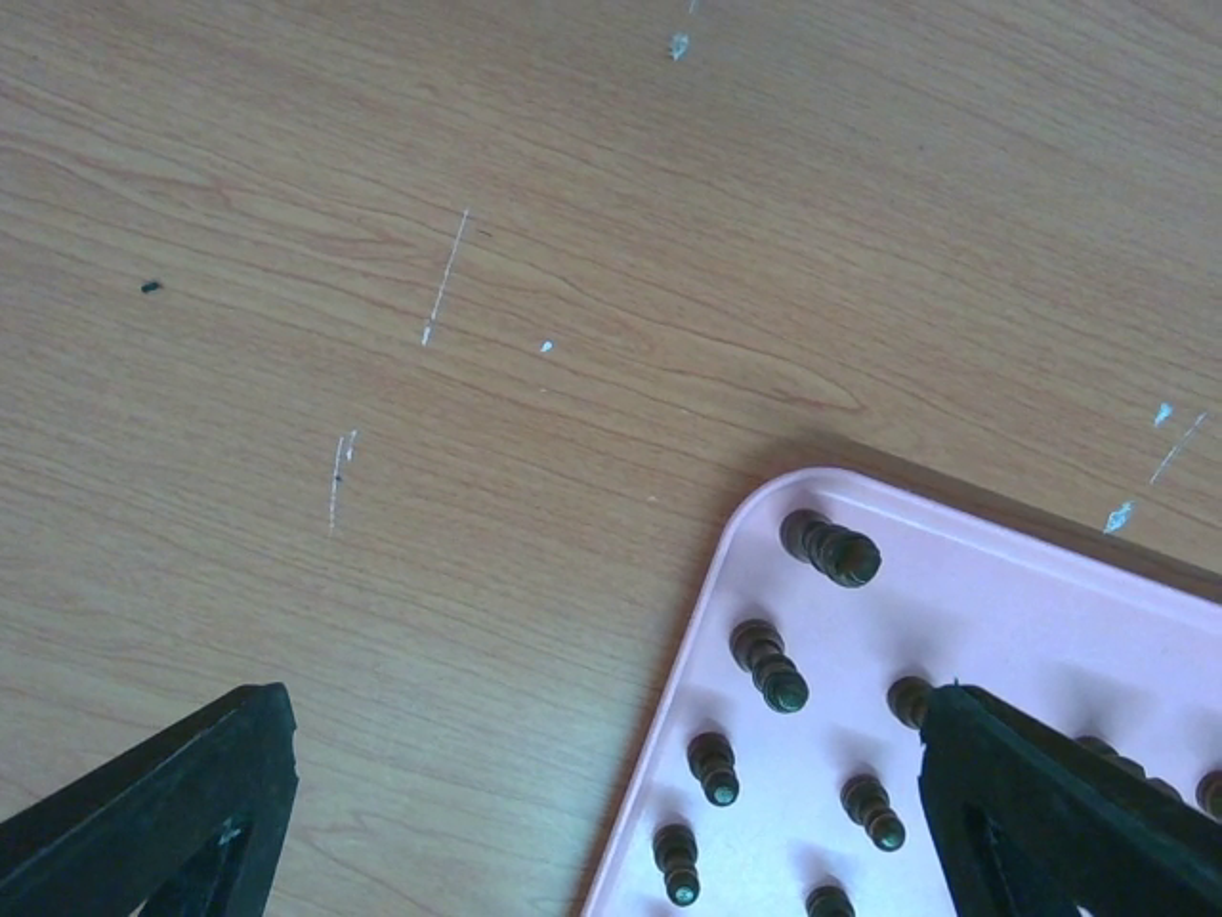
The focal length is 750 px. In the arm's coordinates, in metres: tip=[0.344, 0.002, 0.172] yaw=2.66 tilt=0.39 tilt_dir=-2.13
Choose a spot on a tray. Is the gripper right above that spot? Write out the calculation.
Tray: pixel (1012, 593)
Spot straight below the gripper: (595, 540)
Gap right in the image ≈ 0.143 m
Gap up in the image ≈ -0.019 m
Image right, in the arm's axes = (cos(yaw), sin(yaw)) = (cos(2.66), sin(2.66)) = (-0.886, 0.463)
Image up, in the arm's axes = (-sin(yaw), cos(yaw)) = (-0.463, -0.886)
Move = gap right × image right + gap up × image up = 0.143 × (-0.886, 0.463) + (-0.019) × (-0.463, -0.886) = (-0.118, 0.083) m
New position = tip + move = (0.344, 0.002) + (-0.118, 0.083) = (0.226, 0.085) m
Distance to move = √((-0.118)² + 0.083²) = 0.144 m
Lined up (within 0.02 m)? 0.144 ≥ 0.02, so no
